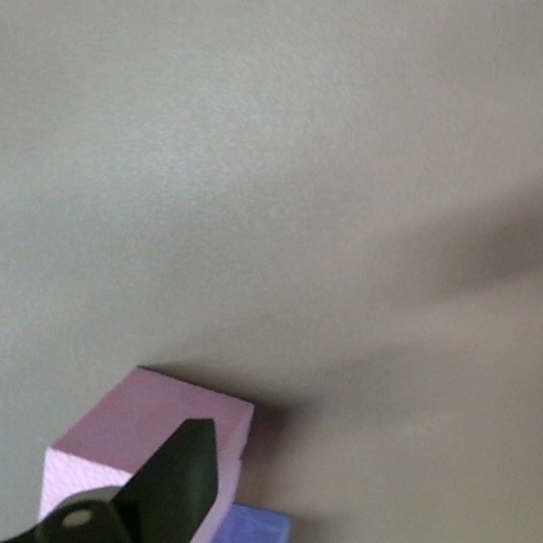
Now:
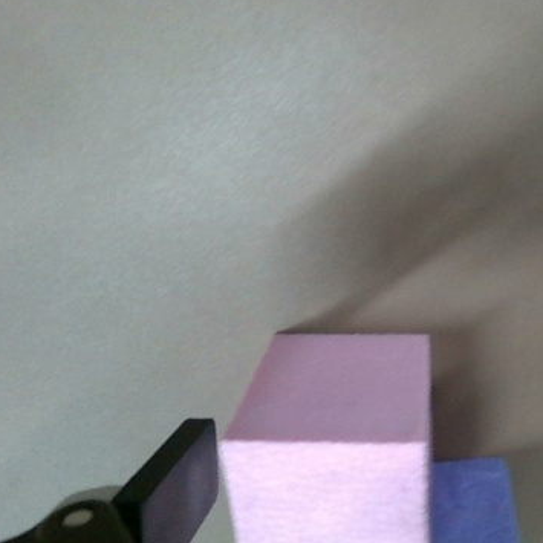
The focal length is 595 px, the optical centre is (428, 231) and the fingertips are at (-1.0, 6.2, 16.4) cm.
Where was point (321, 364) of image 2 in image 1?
[158, 404]
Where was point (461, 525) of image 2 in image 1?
out of view
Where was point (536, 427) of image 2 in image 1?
[320, 502]
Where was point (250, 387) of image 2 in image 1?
[94, 407]
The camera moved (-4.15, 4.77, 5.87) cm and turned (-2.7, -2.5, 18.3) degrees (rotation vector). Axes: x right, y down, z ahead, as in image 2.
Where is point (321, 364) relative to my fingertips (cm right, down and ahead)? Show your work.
Same point in image 1: (158, 404)
Lens distortion: small
Without the rotation = (158, 404) rotated by (2.7, 2.5, -18.3) degrees = (253, 441)
Parallax in y = 441 - 364 = 77 px
Pixels from centre = 441 - 231 = 210 px
Depth = (focal length * move down - pixels from centre * move ahead) / parallax = (595 * 4.77 - 210 * 5.87) / 77 = (2838.15 - 1232.7) / 77 = 1605.45 / 77 = 20.9 cm
Right of the camera = (x - centre x) * depth / focal length = (321 - 428) * 20.9 / 595 = -3.8 cm
Down from the camera = (y - centre y) * depth / focal length = (364 - 231) * 20.9 / 595 = 4.7 cm
From the fingertips = (right, down, depth) - fingertips = (-3.8, 4.7, 20.9) - (-1.0, 6.2, 16.4) = (-2.8, -1.5, 4.5) cm
Is that point where the fingertips would close? no
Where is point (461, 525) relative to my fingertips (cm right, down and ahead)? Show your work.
Same point in image 1: out of view, so can't triangulate
Estimated depth: about 21.2 cm
Right of the camera = (x - centre x) * depth / focal length = (461 - 428) * 21.2 / 595 = 1.2 cm
Down from the camera = (y - centre y) * depth / focal length = (525 - 231) * 21.2 / 595 = 10.5 cm
From the fingertips = (right, down, depth) - fingertips = (1.2, 10.5, 21.2) - (-1.0, 6.2, 16.4) = (2.2, 4.3, 4.8) cm
Is that point where the fingertips would close? no
